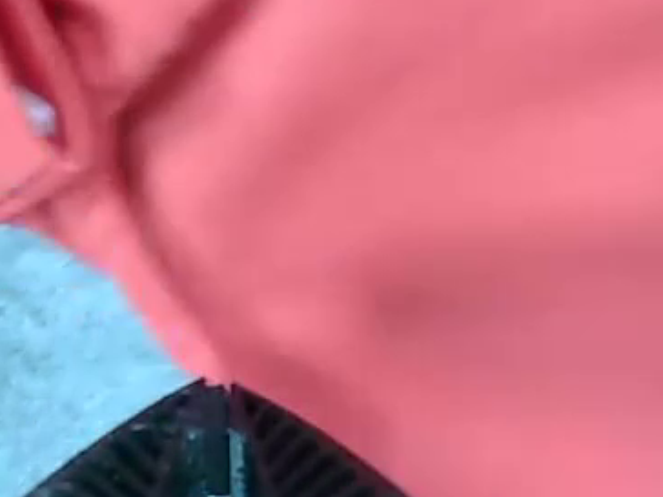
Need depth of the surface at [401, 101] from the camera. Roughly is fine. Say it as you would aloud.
one hundred thirty-four millimetres
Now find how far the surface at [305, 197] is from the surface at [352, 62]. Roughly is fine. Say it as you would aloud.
twenty-six millimetres
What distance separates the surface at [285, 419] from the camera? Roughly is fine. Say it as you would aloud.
one hundred twenty-five millimetres
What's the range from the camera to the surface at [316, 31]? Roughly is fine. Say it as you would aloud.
one hundred twenty-six millimetres
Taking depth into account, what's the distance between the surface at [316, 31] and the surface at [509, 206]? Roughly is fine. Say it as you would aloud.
forty-four millimetres
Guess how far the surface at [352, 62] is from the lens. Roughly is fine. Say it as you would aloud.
one hundred twenty-nine millimetres
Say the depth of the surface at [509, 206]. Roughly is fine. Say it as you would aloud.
one hundred forty-three millimetres
